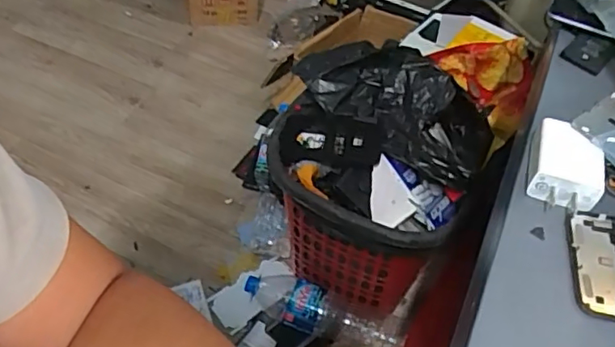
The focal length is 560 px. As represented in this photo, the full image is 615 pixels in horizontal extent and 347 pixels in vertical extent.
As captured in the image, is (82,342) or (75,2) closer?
(82,342)

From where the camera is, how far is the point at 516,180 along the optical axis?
1.189ft

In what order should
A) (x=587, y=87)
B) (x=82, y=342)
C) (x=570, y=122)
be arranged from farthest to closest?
(x=587, y=87) > (x=570, y=122) > (x=82, y=342)

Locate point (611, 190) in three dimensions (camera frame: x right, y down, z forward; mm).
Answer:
(196, 11, 361)

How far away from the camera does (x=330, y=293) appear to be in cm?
103.3

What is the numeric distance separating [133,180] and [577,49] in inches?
40.16

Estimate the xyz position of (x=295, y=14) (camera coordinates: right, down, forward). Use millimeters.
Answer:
(-36, -479, 1700)

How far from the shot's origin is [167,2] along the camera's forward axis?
65.56 inches

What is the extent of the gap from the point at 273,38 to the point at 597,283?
136.2 cm

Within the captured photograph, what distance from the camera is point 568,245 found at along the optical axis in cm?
33.4

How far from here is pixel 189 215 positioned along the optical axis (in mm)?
1203

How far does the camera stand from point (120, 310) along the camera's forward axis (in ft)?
1.132

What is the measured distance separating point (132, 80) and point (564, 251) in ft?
4.351

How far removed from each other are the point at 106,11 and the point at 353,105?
1.118 metres

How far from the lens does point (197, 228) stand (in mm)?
1188

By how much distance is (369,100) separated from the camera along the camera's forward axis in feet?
2.905

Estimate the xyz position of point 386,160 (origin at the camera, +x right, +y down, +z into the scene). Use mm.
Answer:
(118, -19, 837)

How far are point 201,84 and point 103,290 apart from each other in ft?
3.868

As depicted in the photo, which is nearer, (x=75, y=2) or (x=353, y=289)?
(x=353, y=289)

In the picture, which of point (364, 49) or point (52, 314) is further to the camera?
point (364, 49)

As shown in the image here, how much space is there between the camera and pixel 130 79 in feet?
4.834

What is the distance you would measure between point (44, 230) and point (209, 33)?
1384mm

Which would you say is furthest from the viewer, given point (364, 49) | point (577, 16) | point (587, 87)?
point (364, 49)
